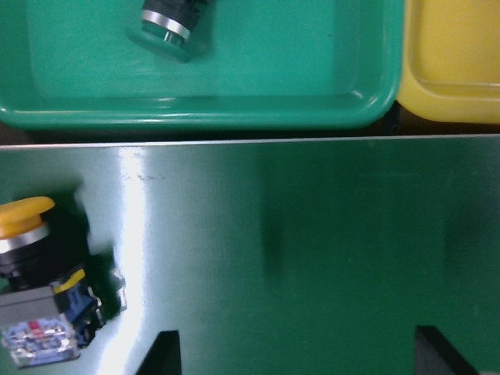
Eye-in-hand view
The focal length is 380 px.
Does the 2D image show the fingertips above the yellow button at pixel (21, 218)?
No.
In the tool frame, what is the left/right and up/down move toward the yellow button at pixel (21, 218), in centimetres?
Move 12 cm left and 5 cm up.
